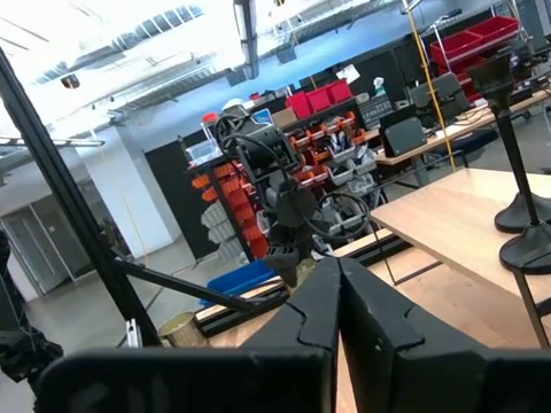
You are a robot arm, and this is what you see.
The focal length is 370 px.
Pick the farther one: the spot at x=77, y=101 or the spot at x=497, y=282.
the spot at x=77, y=101

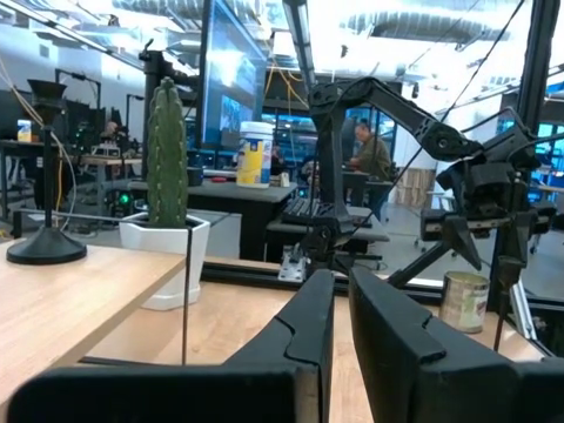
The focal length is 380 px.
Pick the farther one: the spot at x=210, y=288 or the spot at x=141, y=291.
the spot at x=210, y=288

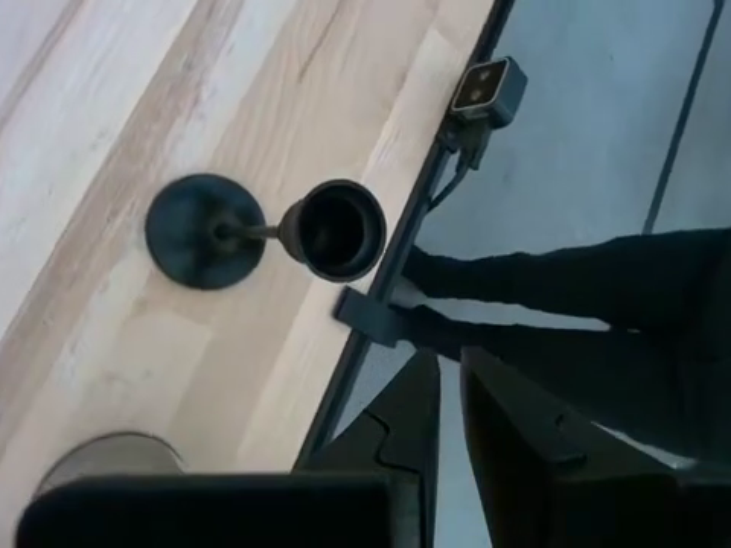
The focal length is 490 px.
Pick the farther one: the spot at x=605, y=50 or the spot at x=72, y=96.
the spot at x=605, y=50

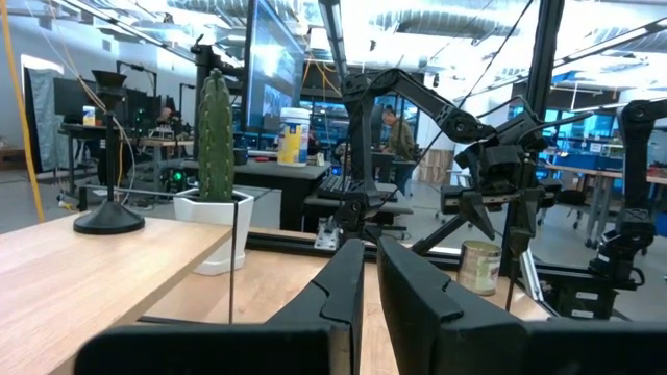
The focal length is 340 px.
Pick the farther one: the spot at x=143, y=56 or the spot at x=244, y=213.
the spot at x=143, y=56

